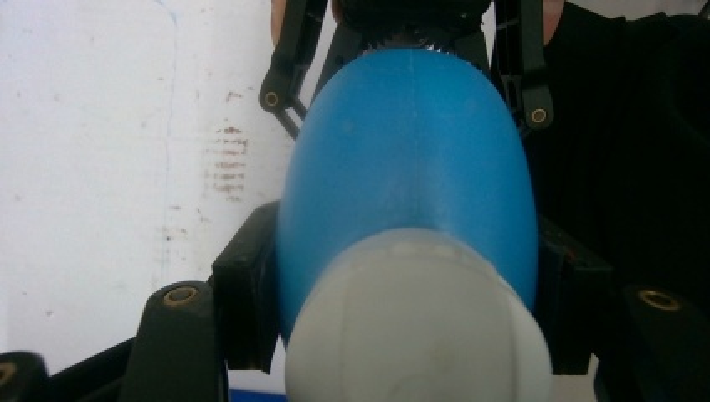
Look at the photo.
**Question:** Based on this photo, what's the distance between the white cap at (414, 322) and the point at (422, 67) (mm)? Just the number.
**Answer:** 57

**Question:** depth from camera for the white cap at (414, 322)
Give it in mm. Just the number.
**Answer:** 56

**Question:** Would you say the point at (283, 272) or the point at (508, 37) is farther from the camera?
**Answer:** point at (508, 37)

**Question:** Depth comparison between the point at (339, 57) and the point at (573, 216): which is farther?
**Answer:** point at (573, 216)

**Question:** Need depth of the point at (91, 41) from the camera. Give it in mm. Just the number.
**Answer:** 347

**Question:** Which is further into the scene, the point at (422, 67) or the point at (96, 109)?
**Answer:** point at (96, 109)

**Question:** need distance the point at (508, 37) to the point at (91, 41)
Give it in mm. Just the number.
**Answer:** 380

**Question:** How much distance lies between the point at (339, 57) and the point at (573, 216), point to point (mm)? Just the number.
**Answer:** 323

